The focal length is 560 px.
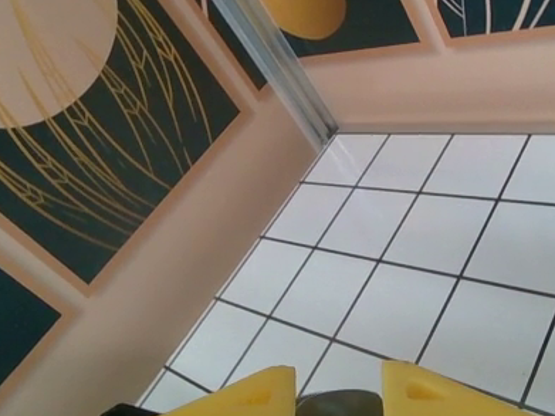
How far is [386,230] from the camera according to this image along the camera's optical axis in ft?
2.065

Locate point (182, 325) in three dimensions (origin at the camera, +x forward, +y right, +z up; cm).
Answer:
(71.9, -11.7, -14.7)

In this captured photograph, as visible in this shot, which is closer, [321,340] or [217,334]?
[321,340]

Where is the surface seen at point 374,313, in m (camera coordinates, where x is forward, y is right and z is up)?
(0.560, 0.098, -0.105)

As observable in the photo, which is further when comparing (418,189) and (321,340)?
(418,189)

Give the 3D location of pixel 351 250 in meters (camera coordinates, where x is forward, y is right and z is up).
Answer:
(0.641, 0.086, -0.049)

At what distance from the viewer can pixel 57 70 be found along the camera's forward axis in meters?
0.641

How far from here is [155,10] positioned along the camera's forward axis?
705 mm

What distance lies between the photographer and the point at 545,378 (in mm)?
419

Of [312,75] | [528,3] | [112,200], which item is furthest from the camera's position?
[312,75]

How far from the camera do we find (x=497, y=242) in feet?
1.745

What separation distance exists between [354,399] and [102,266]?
0.638 m

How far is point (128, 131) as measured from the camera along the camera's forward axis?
27.59 inches

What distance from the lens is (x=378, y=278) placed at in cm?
58.9

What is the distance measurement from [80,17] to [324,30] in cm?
29.8

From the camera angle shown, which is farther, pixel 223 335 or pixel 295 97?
pixel 295 97

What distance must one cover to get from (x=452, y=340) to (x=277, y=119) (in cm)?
46.4

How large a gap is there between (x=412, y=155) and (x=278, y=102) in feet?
0.795

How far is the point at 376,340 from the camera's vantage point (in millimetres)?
534

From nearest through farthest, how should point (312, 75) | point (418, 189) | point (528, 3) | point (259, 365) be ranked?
1. point (528, 3)
2. point (259, 365)
3. point (418, 189)
4. point (312, 75)

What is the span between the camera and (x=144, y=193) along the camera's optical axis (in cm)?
72.1

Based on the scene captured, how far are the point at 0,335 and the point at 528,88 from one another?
639 mm

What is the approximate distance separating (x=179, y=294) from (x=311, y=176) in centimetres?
23.9
